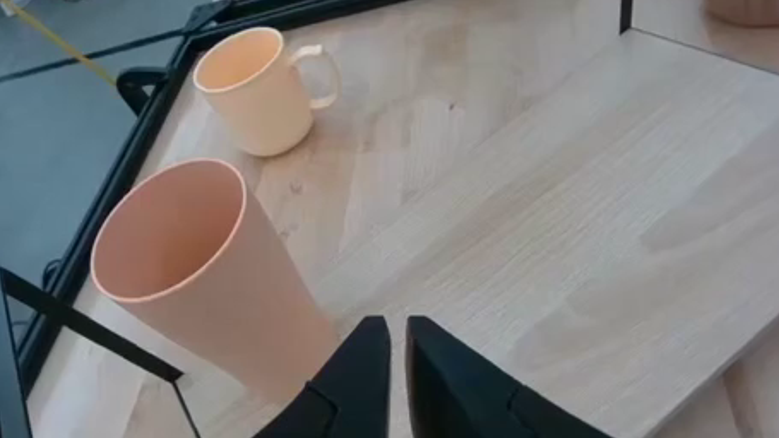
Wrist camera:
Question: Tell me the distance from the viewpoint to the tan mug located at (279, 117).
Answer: 48.9 cm

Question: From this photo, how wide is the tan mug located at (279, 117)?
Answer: 10.5 cm

